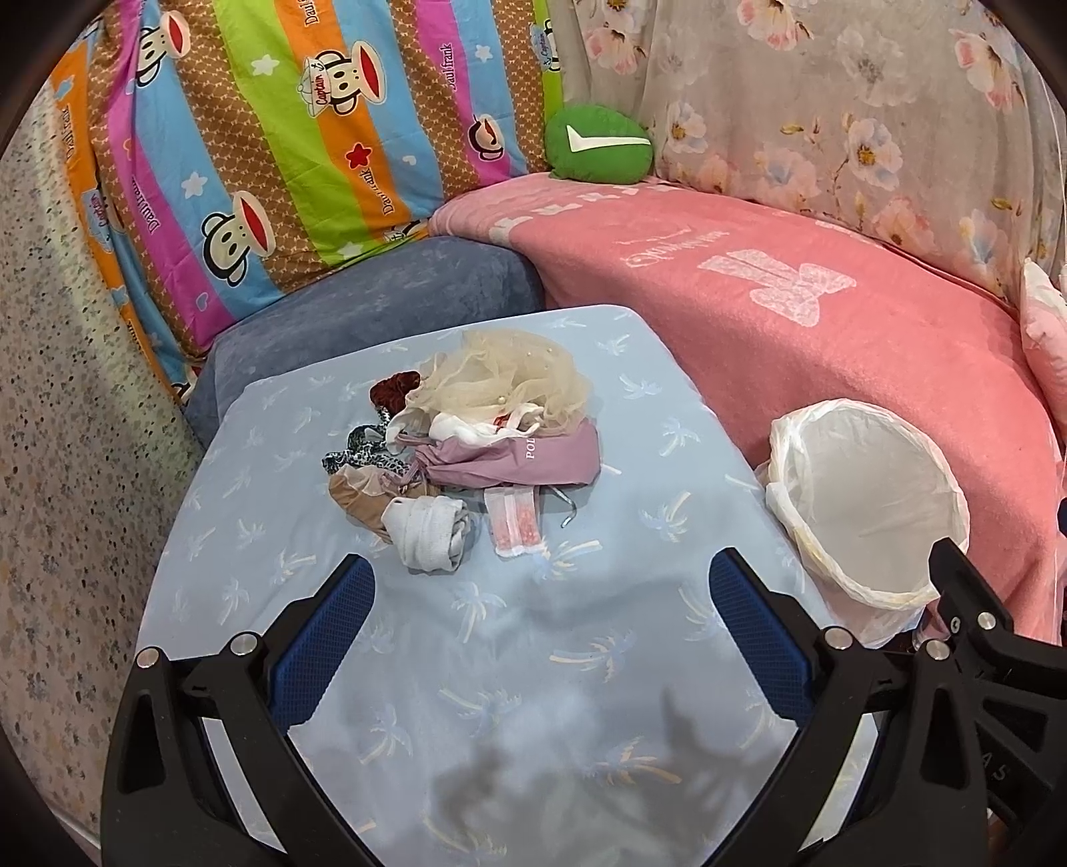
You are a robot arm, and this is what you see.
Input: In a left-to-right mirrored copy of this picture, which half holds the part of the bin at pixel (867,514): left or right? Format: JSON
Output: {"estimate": "left"}
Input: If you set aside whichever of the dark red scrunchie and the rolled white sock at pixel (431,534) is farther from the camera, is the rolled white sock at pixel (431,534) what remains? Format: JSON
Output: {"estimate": "yes"}
